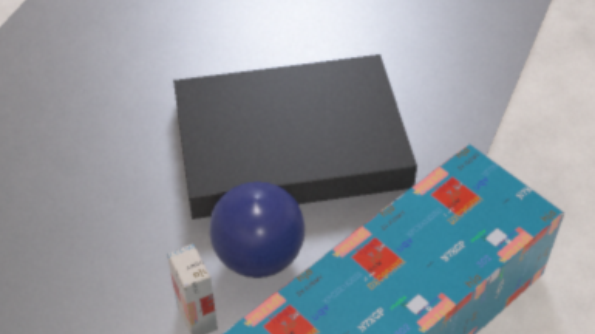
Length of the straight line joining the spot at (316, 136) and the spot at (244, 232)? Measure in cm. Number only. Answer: 12.4
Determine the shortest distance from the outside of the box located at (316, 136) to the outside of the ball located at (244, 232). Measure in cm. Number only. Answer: 0.9
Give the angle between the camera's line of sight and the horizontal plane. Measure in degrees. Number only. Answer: 50
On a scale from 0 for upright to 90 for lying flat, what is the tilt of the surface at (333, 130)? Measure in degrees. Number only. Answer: 90
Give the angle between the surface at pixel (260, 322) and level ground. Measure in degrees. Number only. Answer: 0
